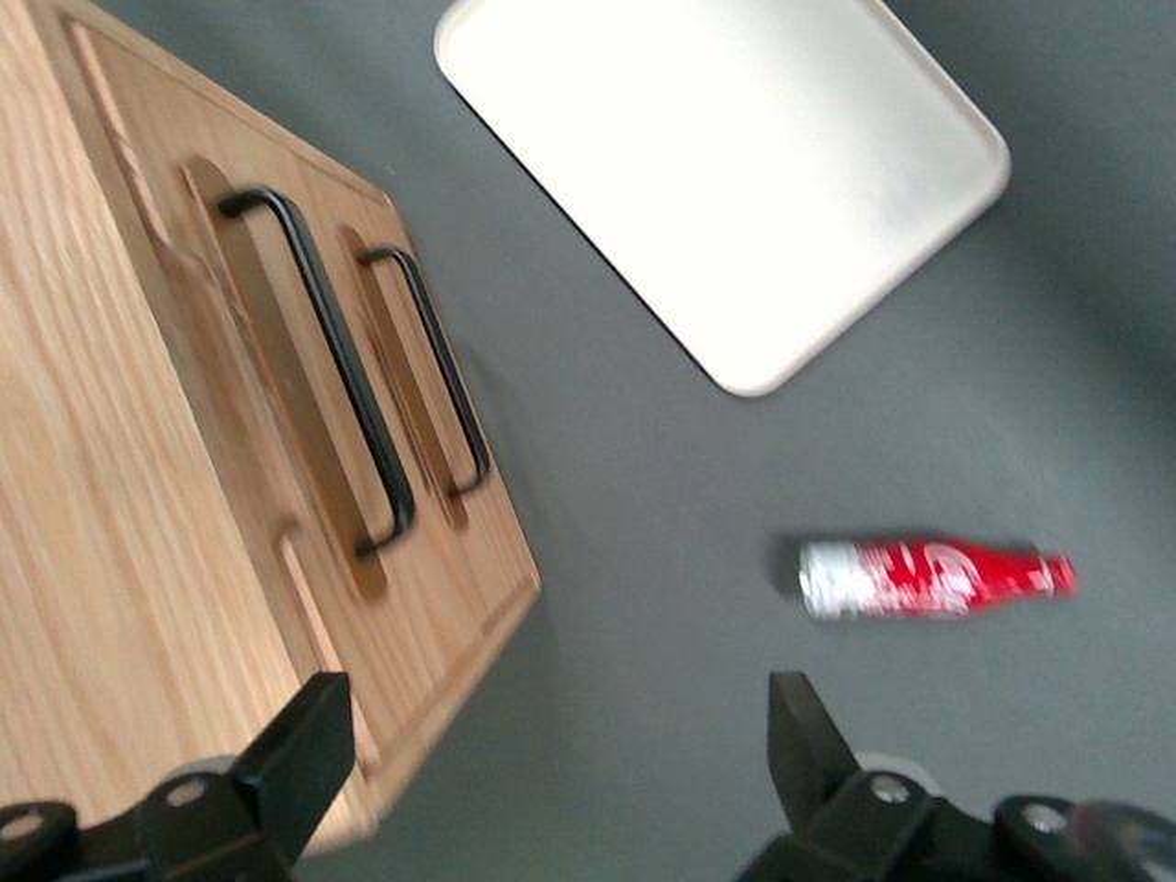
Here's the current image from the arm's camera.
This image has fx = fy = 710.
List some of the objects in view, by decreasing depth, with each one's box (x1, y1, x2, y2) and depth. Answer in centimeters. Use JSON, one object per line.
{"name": "white tray", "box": [435, 0, 1009, 395], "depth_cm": 53.4}
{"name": "red bottle", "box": [799, 538, 1077, 619], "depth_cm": 50.5}
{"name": "wooden cabinet", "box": [0, 0, 538, 843], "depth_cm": 26.0}

